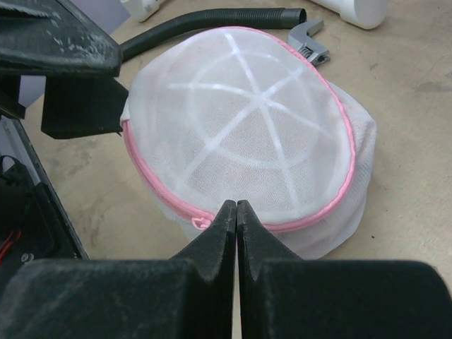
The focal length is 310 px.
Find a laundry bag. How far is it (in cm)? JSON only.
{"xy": [245, 131], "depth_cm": 18.4}
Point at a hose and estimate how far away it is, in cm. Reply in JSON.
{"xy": [255, 18], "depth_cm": 41.2}
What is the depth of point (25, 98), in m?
0.581
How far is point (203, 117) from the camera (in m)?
0.185
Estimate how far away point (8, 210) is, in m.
0.371
